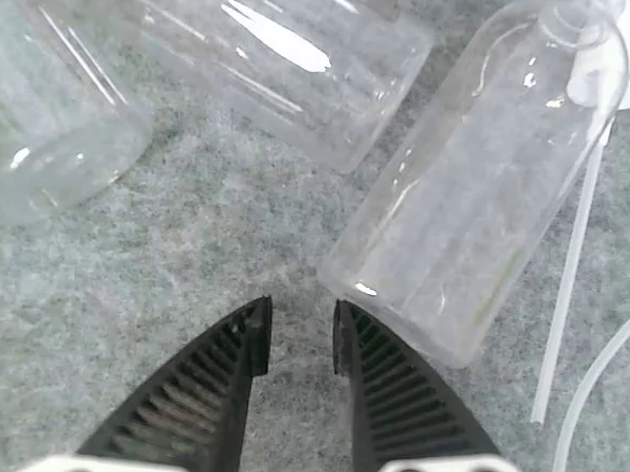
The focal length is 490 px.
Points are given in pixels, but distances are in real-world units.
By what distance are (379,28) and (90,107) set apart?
0.279ft

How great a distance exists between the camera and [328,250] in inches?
5.43

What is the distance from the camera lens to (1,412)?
0.412 feet

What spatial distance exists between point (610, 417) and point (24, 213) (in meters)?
0.176

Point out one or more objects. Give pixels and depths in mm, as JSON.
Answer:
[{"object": "bottle", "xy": [490, 195], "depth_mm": 143}]

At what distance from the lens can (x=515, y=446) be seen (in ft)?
0.455

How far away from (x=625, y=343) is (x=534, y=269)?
3.6 cm

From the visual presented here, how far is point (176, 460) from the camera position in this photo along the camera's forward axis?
0.265 ft

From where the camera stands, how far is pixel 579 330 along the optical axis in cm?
14.4

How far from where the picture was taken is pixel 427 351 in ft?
0.451

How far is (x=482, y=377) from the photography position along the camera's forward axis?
0.457 ft

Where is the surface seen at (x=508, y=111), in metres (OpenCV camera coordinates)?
(0.058, -0.037, 0.145)

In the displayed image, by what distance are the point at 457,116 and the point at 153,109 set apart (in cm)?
8.7

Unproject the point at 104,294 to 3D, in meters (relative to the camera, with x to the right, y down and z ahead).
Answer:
(-0.056, 0.016, 0.131)

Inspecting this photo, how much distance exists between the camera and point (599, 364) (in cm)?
14.4
